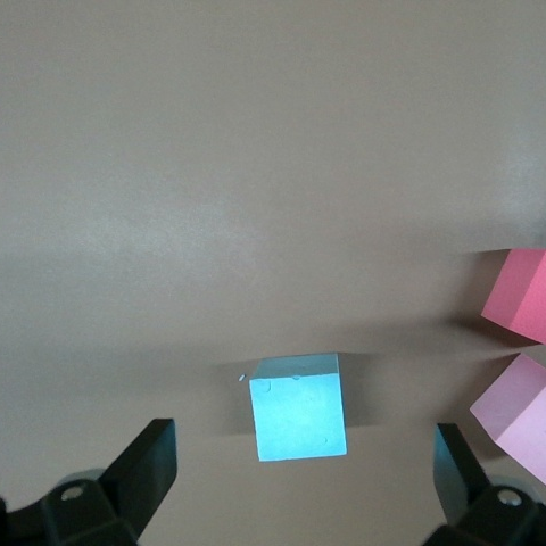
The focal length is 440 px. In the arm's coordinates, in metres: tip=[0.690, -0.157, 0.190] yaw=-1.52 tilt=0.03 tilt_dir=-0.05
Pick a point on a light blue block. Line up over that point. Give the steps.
Light blue block: at (296, 389)
Spot straight below the gripper: (320, 341)
Error right in the image ≈ -0.015 m
Error up in the image ≈ -0.021 m
Image right, in the arm's axes = (cos(yaw), sin(yaw)) = (cos(-1.52), sin(-1.52)) = (0.051, -0.999)
Image up, in the arm's axes = (-sin(yaw), cos(yaw)) = (0.999, 0.051)
Move = error right × image right + error up × image up = -0.015 × (0.051, -0.999) + (-0.021) × (0.999, 0.051) = (-0.022, 0.014) m
New position = tip + move = (0.690, -0.157) + (-0.022, 0.014) = (0.668, -0.143) m
Length of the move = √((-0.022)² + 0.014²) = 0.026 m
Lined up to begin with (within 0.02 m)? 0.026 ≥ 0.02, so no
